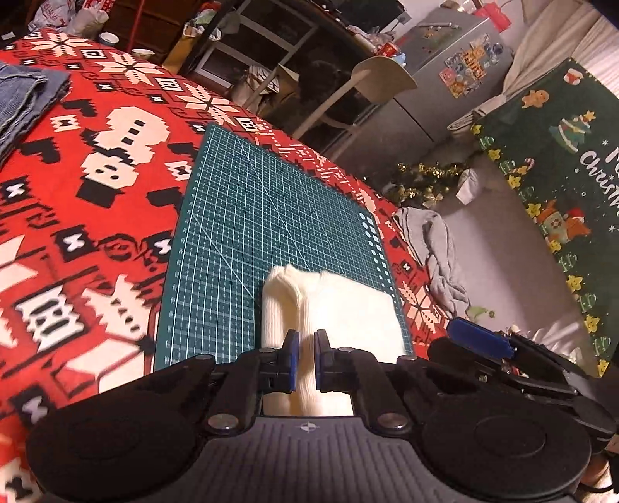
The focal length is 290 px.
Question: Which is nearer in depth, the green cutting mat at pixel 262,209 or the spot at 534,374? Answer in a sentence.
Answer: In this photo, of the green cutting mat at pixel 262,209 and the spot at 534,374, the one closer to the camera is the spot at 534,374.

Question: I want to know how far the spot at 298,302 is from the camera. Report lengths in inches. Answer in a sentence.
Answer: Looking through the camera, the spot at 298,302 is about 7.2 in away.

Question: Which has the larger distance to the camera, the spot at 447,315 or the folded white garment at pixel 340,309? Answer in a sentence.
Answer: Comparing how far the spot at 447,315 and the folded white garment at pixel 340,309 are from the camera, the farther is the spot at 447,315.

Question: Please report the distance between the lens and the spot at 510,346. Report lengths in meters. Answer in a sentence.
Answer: In this image, the depth of the spot at 510,346 is roughly 0.190 m.

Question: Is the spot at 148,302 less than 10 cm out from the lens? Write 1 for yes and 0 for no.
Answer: 0

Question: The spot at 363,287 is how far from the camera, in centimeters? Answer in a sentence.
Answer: From the viewpoint of this photo, the spot at 363,287 is 23.1 cm away.

